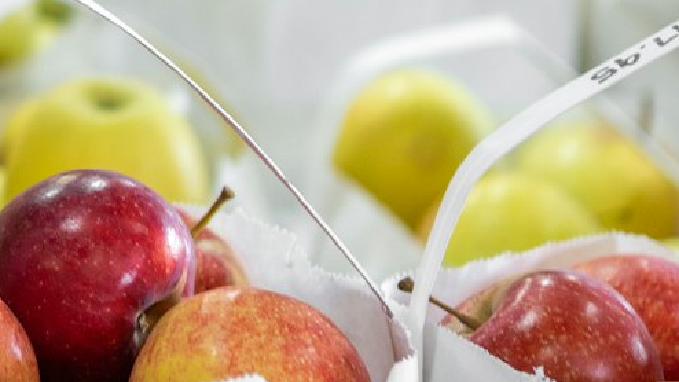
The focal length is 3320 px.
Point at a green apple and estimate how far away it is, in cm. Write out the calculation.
Position in the image: (106, 136)
Edges: (6, 127), (205, 151)
Size in pixels = √((205 - 6)² + (151 - 127)²) = 200 px
Actual size ≈ 8.0 cm
Distance from the camera = focal length · actual size / size in pixels = 3320 · 8.0 / 200 = 132.8 cm
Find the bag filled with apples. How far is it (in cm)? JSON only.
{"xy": [125, 357], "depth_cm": 112.3}
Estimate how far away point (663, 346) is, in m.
1.14
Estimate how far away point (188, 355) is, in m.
1.07
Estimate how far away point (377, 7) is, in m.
1.56
